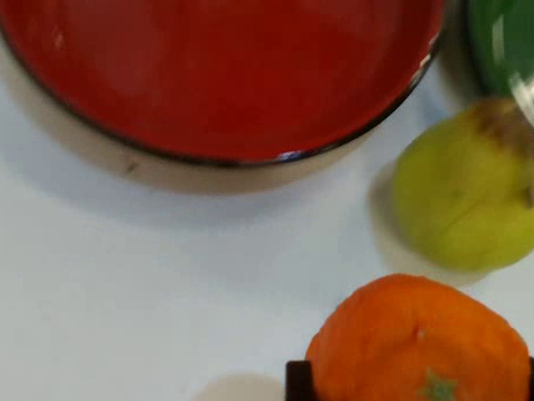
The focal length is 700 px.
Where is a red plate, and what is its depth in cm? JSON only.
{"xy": [214, 67], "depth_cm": 39.0}
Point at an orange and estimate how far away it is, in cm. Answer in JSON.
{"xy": [421, 387], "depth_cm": 15.5}
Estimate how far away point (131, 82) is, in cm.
37.9
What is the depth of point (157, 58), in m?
0.39
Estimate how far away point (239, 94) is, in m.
0.39
